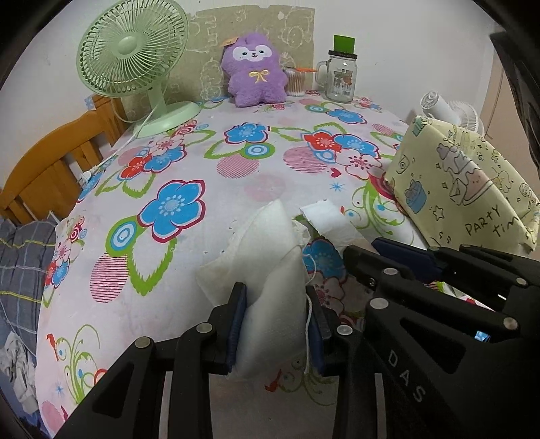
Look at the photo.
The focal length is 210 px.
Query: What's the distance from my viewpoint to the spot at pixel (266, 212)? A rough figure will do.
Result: 5in
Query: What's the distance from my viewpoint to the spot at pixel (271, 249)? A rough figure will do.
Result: 4in
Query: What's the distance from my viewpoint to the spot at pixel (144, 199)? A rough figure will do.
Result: 9in
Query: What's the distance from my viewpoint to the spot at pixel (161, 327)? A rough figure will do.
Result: 5in
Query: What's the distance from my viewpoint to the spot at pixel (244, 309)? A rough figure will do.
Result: 4in
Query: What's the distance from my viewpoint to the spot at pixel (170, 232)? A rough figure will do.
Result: 7in
